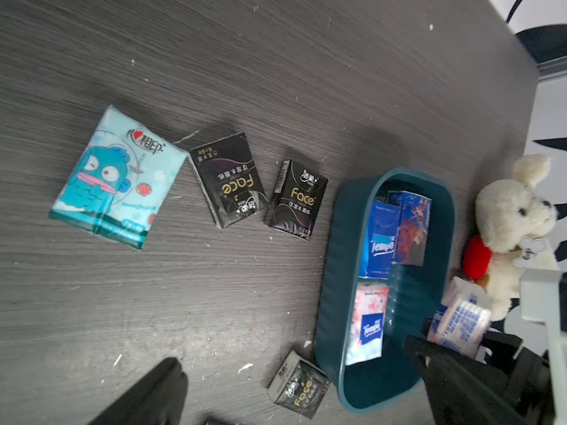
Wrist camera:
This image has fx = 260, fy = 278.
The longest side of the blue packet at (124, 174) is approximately 7.2 cm.
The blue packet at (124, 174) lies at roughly 16.8 cm from the camera.
